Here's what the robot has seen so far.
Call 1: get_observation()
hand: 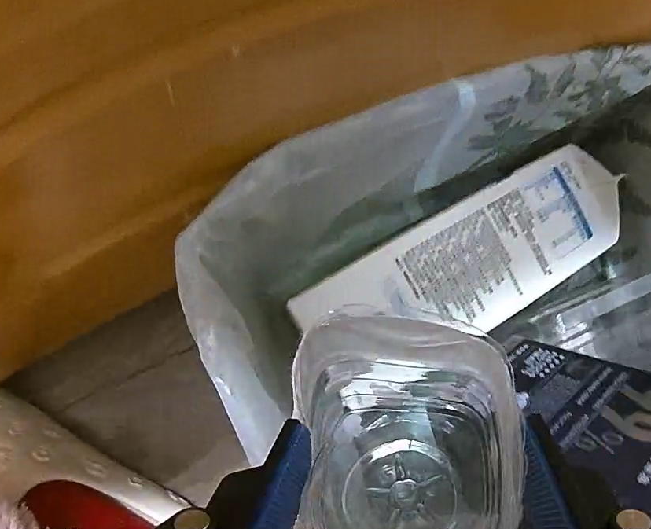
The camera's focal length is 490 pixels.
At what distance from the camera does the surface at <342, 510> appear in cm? 12.9
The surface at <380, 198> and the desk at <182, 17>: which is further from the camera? surface at <380, 198>
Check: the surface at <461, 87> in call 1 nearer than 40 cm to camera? yep
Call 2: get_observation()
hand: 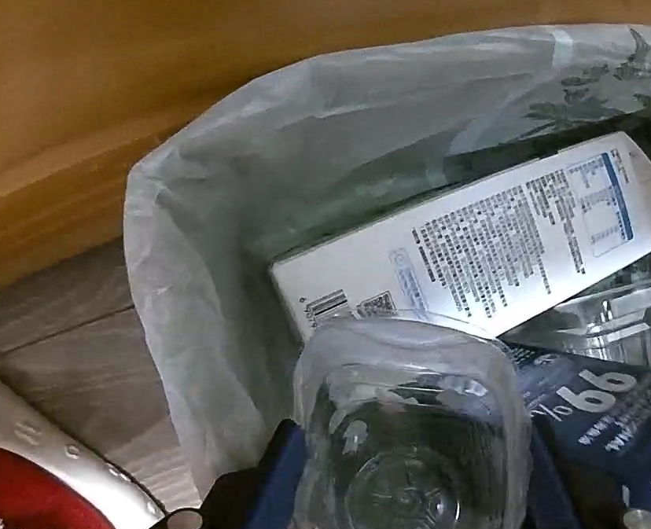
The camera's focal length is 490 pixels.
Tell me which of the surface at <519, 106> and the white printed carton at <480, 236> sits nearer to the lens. surface at <519, 106>
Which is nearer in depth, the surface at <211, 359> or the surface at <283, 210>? surface at <211, 359>
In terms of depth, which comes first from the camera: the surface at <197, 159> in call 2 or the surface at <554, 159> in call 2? surface at <197, 159> in call 2
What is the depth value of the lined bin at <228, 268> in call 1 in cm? 19.0
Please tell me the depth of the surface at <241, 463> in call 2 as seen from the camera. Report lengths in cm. 10.6
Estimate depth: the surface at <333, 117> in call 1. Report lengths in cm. 16.7
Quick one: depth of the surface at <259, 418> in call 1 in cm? 15.5
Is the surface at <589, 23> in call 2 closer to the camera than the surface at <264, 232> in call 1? yep
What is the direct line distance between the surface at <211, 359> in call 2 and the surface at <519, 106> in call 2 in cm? 13.6
